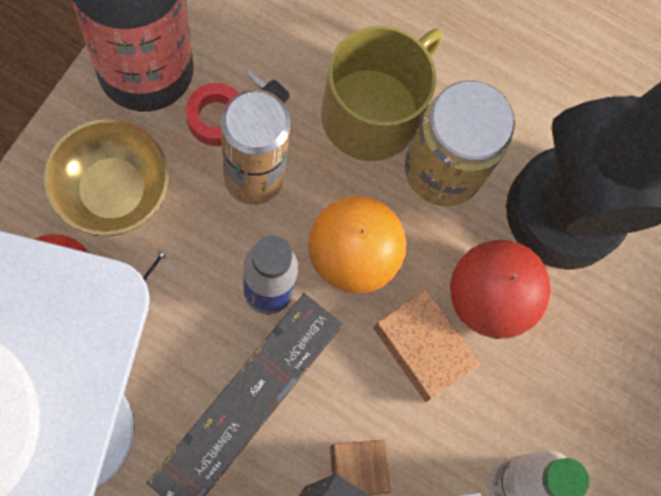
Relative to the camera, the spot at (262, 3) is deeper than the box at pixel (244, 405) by 13 centimeters.
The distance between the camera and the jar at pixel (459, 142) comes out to 76 centimeters.
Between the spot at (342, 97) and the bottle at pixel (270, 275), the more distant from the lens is the spot at (342, 97).
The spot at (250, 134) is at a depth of 73 centimeters.
